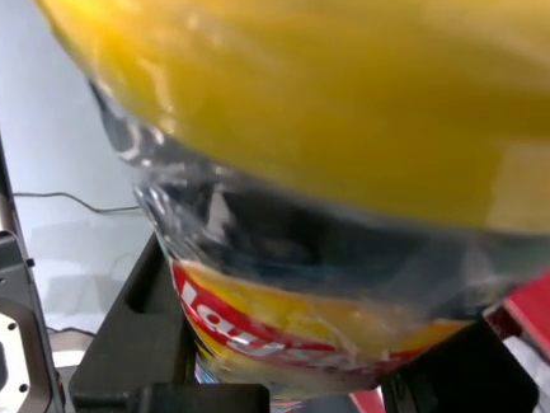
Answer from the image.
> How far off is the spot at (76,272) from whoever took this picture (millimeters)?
1183
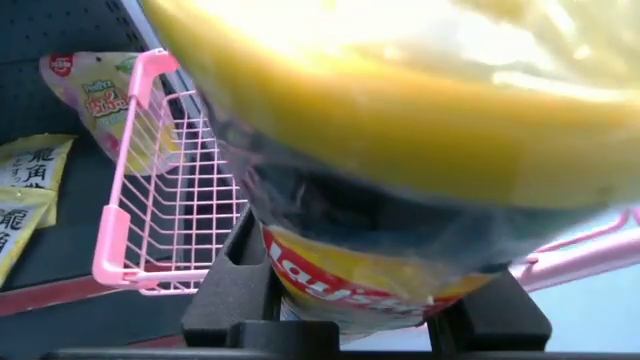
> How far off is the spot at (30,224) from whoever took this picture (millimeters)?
527
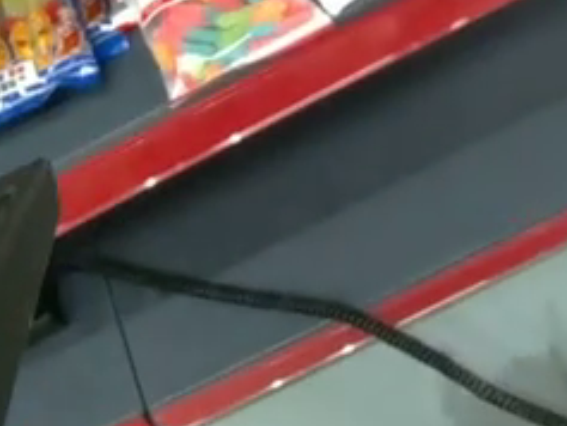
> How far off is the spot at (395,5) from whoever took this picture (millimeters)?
562
